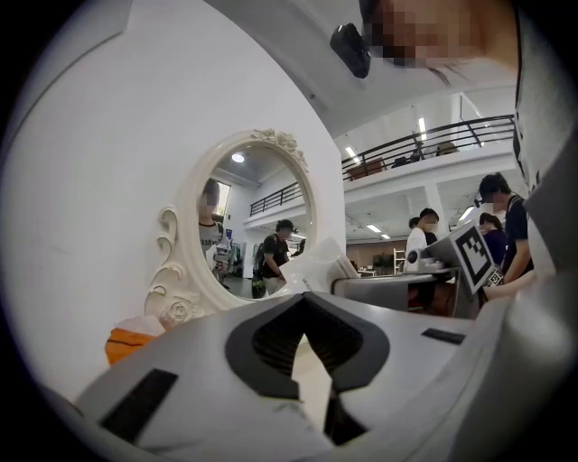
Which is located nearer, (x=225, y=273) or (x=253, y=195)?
(x=225, y=273)

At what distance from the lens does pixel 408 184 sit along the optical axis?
2261 mm

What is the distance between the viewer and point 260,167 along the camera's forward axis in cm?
48.5

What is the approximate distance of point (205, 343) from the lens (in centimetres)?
4.3

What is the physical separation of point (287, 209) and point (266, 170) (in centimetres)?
18.4

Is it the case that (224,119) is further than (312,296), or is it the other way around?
(224,119)

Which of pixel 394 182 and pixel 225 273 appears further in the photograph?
pixel 394 182

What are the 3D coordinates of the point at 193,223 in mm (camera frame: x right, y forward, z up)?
(-234, 273, 14)

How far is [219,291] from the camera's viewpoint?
295 mm

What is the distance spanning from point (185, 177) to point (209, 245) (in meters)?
0.20

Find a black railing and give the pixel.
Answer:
(433, 140)

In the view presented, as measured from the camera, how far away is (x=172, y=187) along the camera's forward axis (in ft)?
0.88

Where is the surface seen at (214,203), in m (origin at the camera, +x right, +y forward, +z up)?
(-0.227, 0.348, 0.073)

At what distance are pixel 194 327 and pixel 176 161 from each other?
1.364ft

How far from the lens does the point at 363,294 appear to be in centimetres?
11.3

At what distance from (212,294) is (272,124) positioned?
694 millimetres

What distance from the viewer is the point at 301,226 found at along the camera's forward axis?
62.8cm

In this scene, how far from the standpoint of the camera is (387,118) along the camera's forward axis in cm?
213.0
